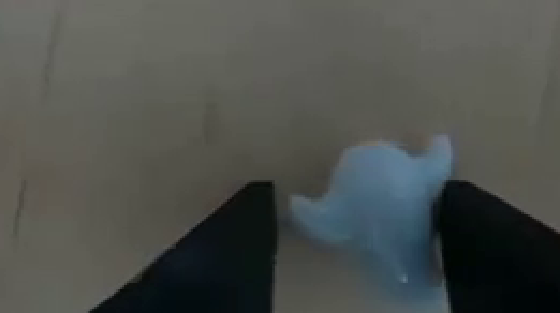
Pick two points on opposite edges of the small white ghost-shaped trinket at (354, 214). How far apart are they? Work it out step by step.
True span ≈ 2.1 cm
Opposite edges: (290, 210), (431, 220)
Apparent span = √((431 − 290)² + (220 − 210)²) = 141 px
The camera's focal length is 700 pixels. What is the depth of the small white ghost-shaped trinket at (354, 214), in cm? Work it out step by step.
Distance from the camera = focal length × true span ÷ apparent span = 700 × 2.1 ÷ 141 = 10.4 cm
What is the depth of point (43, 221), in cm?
10.1
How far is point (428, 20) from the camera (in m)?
0.100
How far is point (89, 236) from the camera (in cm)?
10.2
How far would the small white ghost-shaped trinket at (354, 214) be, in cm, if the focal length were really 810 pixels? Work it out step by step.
Distance from the camera = focal length × true span ÷ apparent span = 810 × 2.1 ÷ 141 = 12.1 cm
